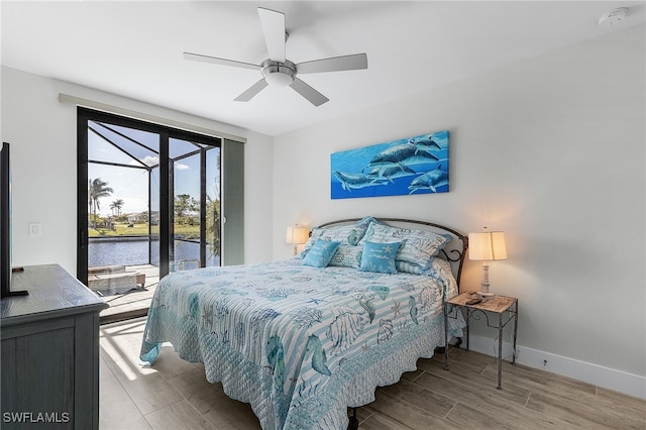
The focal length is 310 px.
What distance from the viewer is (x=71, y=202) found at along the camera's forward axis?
10.7ft

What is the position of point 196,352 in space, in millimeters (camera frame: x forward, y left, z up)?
(2215, 900, -979)

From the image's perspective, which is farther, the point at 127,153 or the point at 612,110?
the point at 127,153

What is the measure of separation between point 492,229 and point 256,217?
11.0ft

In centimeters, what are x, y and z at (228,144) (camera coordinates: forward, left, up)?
(461, 139, 104)

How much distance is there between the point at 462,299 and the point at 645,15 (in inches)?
93.9

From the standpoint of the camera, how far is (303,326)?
62.5 inches

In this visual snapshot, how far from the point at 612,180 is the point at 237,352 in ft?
9.57

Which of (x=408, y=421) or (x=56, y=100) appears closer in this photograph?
(x=408, y=421)

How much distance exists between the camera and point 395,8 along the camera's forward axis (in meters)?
2.08

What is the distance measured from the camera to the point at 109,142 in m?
3.66

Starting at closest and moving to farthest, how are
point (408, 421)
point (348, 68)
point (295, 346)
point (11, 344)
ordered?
point (11, 344) → point (295, 346) → point (408, 421) → point (348, 68)

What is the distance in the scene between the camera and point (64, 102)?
10.4 ft

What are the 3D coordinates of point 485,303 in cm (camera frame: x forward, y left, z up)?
(250, -130, -71)

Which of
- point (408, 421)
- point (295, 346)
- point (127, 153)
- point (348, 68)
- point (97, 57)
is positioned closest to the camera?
point (295, 346)

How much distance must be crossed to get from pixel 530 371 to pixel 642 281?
105 cm

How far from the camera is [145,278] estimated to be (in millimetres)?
3980

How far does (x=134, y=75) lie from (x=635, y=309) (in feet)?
15.1

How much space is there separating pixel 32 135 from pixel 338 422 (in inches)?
146

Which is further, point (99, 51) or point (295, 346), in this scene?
point (99, 51)

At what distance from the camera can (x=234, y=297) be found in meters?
2.01

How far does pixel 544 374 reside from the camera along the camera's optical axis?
2.49 metres

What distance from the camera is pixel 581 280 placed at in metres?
2.45
